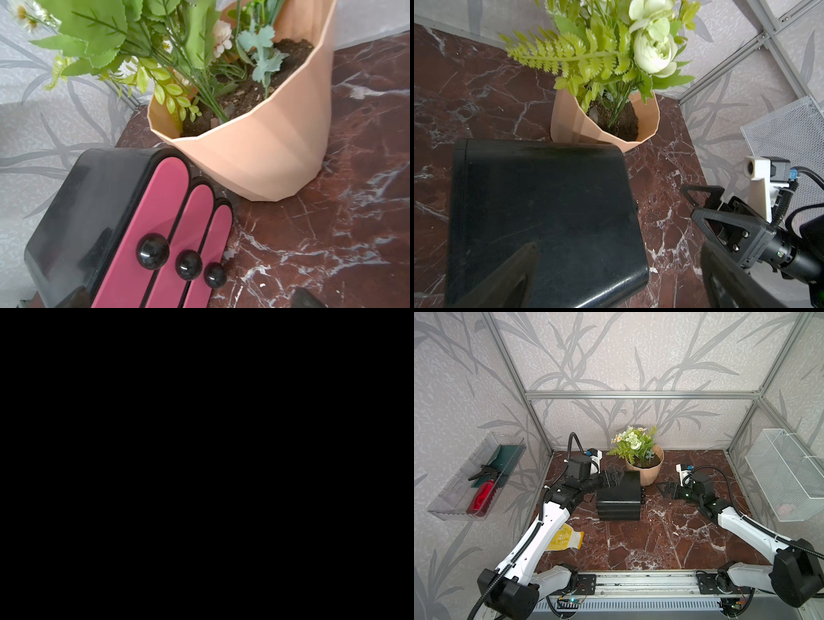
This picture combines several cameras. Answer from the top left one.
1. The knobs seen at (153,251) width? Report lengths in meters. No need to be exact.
0.03 m wide.
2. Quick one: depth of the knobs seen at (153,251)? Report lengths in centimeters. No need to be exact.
Roughly 18 cm.
